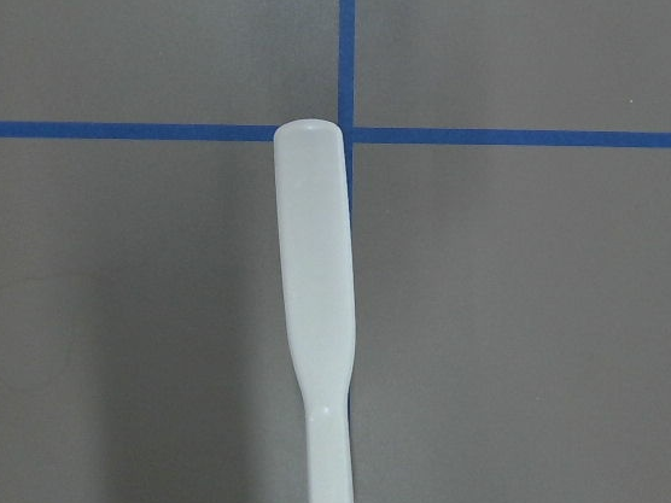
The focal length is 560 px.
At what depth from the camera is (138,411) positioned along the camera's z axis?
35.3 centimetres

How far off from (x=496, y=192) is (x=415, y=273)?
7.3 cm

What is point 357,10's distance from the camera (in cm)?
35.1

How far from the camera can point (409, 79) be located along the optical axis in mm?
352

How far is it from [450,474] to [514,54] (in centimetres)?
27.2

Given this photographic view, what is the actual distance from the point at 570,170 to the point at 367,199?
132 millimetres

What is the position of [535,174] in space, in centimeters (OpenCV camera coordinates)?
(12.8, -5.0, 35.4)

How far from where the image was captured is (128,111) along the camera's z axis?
0.350m

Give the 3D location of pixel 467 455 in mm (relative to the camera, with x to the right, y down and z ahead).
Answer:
(85, 131, 356)

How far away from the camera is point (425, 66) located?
351mm

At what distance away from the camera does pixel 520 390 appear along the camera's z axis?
35.6 centimetres

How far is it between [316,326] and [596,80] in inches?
9.44

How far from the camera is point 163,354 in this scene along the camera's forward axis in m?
0.353

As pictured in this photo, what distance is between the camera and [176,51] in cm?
34.9

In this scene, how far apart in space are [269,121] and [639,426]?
0.308 meters

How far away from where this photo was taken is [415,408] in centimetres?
35.5

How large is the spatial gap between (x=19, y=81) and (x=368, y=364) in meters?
0.279

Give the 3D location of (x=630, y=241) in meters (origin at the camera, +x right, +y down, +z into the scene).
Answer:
(0.191, -0.006, 0.355)
